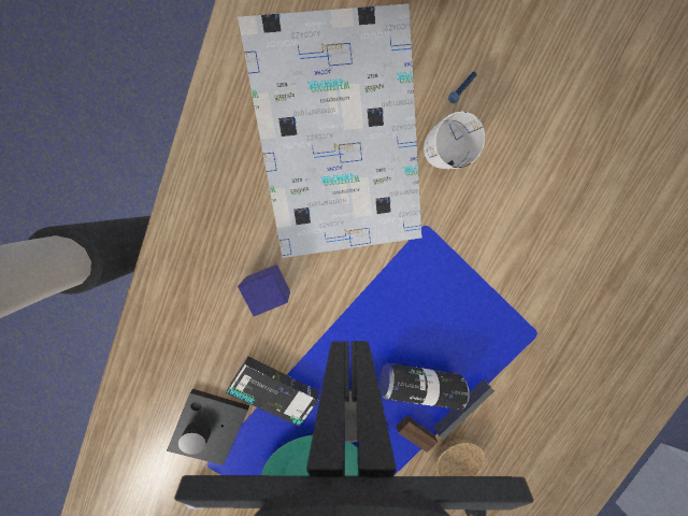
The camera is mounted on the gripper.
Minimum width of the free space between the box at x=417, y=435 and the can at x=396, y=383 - 2.1 inches
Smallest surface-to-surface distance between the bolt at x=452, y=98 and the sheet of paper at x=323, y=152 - 1.8 inches
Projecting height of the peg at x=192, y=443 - 0.8 inches
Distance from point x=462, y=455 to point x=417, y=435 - 4.8 inches
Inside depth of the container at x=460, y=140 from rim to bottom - 1.5 inches
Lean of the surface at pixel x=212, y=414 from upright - 90°
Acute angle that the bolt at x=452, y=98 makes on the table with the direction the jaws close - 48°
